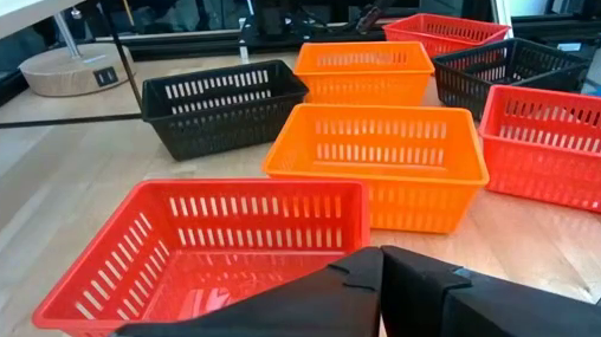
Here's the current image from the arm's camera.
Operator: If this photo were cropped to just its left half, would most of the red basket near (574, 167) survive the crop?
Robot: No
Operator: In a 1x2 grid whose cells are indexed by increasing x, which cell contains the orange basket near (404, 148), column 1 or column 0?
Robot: Column 1
